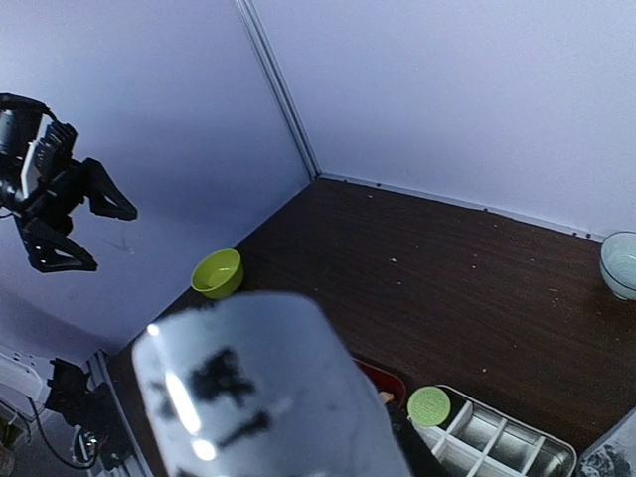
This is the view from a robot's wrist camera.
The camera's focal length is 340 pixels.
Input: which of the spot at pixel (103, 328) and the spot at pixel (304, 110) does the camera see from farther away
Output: The spot at pixel (304, 110)
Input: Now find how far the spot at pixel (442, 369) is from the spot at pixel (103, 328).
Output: About 68.7 centimeters
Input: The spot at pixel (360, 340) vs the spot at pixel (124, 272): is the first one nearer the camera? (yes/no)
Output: Yes
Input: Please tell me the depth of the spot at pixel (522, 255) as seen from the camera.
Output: About 47.4 centimeters
